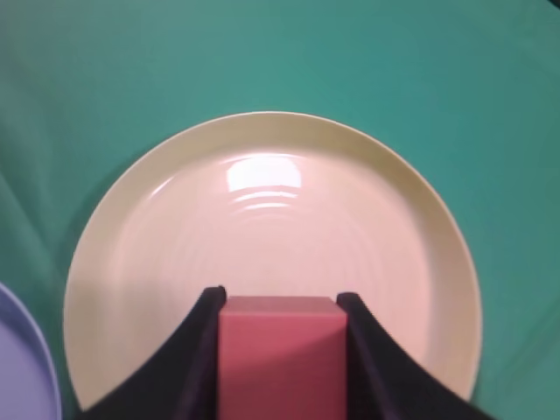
Where along the depth axis is the blue plate, counting from the camera (cm)? The scene depth at the blue plate is 21.6 centimeters.
What's the camera's distance to the yellow plate at (263,201) (cm)? In camera coordinates, the yellow plate at (263,201) has a depth of 26.6 centimeters.
Camera distance of point (115,283) (cm)? Relative to the camera, point (115,283) sits at a depth of 23.6 centimeters.
whats closer to the camera point (210,379) or point (131,213) Of the two, point (210,379) and point (131,213), the one nearest the camera is point (210,379).
